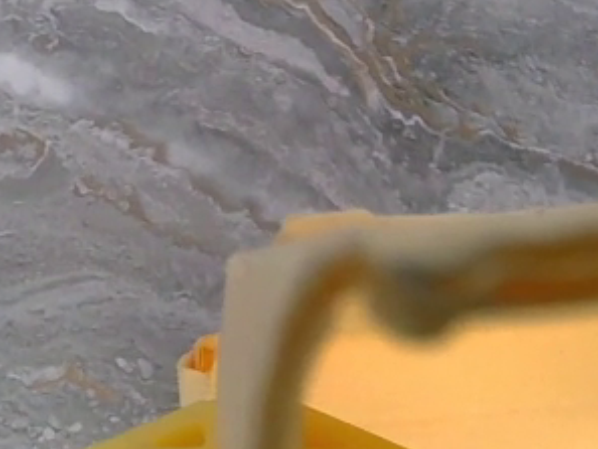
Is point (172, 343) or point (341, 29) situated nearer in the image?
point (172, 343)

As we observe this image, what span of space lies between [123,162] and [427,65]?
106 millimetres

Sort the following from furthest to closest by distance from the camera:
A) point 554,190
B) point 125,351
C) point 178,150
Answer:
point 554,190, point 178,150, point 125,351

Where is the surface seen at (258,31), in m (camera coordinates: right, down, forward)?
(-0.013, -0.064, 0.257)

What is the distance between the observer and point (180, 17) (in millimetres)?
253

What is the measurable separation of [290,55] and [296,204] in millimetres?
52

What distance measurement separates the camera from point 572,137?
0.871 ft

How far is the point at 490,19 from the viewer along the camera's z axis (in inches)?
10.88

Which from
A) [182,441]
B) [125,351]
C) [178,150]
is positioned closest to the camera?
[182,441]

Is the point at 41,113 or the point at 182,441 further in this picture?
the point at 41,113

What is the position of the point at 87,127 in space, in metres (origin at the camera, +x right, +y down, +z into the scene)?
(-0.064, -0.029, 0.233)

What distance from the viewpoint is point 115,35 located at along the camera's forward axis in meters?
0.246

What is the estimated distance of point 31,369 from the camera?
207 millimetres

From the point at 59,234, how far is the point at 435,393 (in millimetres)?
110

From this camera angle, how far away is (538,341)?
0.631 feet

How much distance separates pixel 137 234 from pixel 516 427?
0.363 feet

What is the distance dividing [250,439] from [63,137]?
0.557ft

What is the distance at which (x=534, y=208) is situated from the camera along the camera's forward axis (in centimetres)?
25.3

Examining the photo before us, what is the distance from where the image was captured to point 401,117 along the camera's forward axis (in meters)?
0.255

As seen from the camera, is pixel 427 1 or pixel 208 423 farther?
pixel 427 1

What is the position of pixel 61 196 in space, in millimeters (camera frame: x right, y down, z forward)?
(-69, -8, 224)

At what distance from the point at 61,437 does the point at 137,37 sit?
12.3 cm

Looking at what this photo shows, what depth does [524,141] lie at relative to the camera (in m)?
0.261
